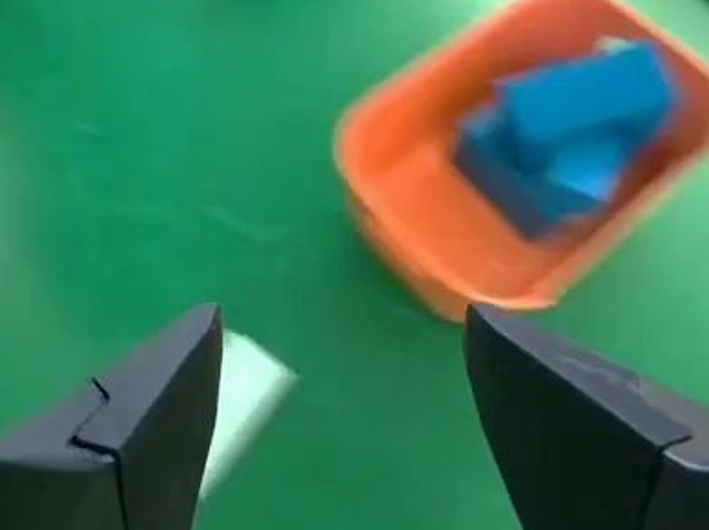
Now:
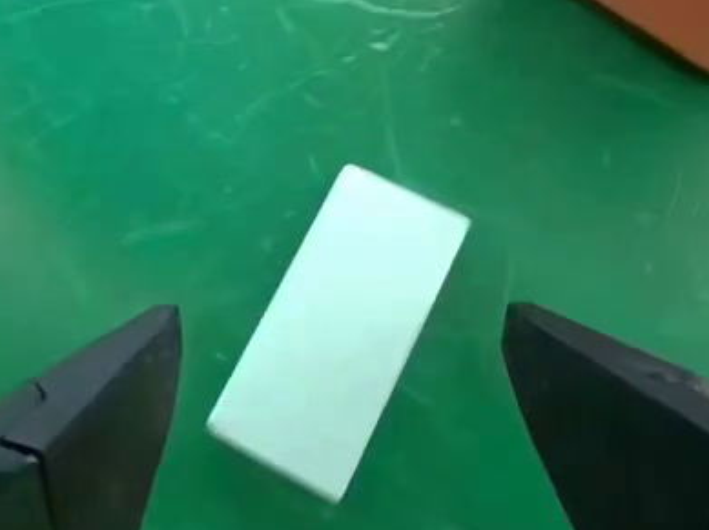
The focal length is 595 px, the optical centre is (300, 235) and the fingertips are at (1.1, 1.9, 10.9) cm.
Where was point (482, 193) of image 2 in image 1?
[306, 363]
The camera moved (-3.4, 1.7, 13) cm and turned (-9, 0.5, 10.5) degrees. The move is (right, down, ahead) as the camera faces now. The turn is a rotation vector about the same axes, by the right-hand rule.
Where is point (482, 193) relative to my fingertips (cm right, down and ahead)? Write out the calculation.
Same point in image 1: (306, 363)
Lens distortion: small
Without the rotation = (306, 363) rotated by (9, -0.5, -10.5) degrees = (315, 265)
Disparity in x = 315 − 482 = -167 px
Pixels from centre = 315 − 300 = 15 px
Depth = (focal length × move right − pixels from centre × move ahead) / disparity = (595 × (-3.4) − 15 × 13) / (-167) = (-2023 − 195) / (-167) = -2218 / (-167) = 13.3 cm
Right of the camera = (x − centre x) × depth / focal length = (482 − 300) × 13.3 / 595 = 4.1 cm
Down from the camera = (y − centre y) × depth / focal length = (193 − 235) × 13.3 / 595 = -0.9 cm
Offset = (right, down, depth) − fingertips = (4.1, -0.9, 13.3) − (1.1, 1.9, 10.9) = (3.0, -2.8, 2.4) cm
Would closing now pinch that exact spot? no
